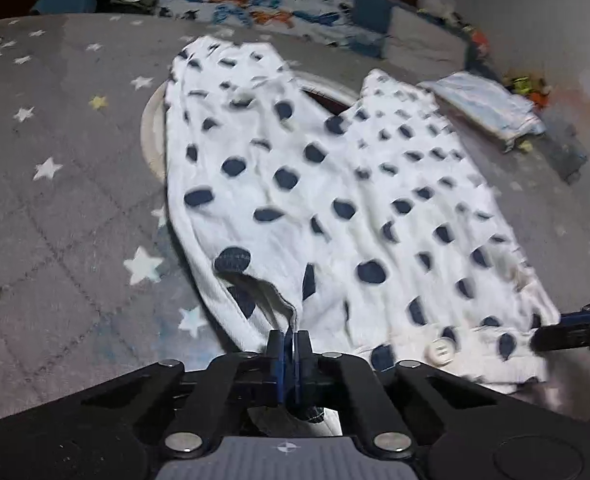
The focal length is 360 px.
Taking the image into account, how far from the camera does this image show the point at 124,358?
5.94 inches

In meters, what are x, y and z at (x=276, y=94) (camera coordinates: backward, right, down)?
(-0.322, -0.017, -0.137)

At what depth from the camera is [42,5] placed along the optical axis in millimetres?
858

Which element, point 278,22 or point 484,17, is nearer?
point 278,22

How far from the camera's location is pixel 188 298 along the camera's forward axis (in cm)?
18.4

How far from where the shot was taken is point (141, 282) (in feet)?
0.594

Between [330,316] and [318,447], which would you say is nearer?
[318,447]

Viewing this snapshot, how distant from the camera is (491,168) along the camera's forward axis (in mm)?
454

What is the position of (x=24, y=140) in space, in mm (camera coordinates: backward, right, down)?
(-220, -215, -82)

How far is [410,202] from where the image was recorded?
0.286 m

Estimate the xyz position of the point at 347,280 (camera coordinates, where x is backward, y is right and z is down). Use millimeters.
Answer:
(-212, 31, 24)

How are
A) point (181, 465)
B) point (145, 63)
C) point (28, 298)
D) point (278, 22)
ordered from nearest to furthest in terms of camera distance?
point (181, 465) < point (28, 298) < point (145, 63) < point (278, 22)

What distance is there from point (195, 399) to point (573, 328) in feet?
0.823

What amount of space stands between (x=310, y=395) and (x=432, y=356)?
10.8 cm

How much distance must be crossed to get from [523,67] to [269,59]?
2.282 metres

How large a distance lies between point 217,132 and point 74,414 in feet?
0.815

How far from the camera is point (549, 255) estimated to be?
34.9 cm

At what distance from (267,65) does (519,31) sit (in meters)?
2.438

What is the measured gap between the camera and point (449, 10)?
6.196 feet

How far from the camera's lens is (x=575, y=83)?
147.2 centimetres

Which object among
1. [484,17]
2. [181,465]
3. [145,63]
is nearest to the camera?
[181,465]

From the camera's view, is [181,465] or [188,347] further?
[188,347]

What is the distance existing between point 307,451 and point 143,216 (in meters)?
0.189
